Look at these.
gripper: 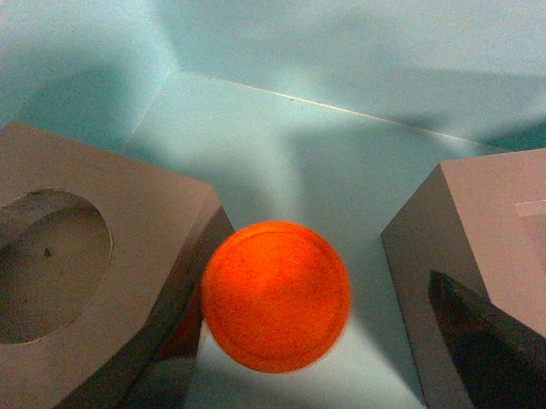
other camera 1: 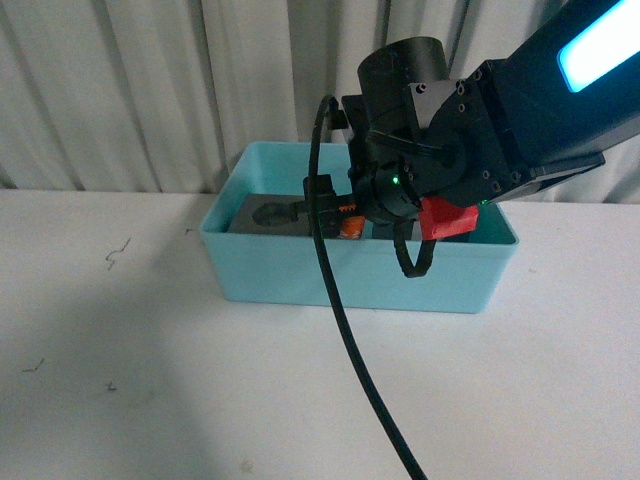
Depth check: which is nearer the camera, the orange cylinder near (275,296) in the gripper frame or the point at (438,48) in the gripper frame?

the orange cylinder near (275,296) in the gripper frame

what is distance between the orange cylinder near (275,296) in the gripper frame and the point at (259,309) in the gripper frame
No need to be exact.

around 6 millimetres

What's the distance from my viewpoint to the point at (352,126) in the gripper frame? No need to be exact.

around 231 millimetres

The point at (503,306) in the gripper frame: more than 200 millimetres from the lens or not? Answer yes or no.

no

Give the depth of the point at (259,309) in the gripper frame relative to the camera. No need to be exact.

around 102 millimetres

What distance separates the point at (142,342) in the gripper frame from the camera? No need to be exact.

around 74 millimetres

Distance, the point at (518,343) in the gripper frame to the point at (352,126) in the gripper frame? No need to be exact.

around 181 millimetres

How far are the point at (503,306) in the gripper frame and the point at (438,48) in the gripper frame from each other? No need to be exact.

around 137 millimetres

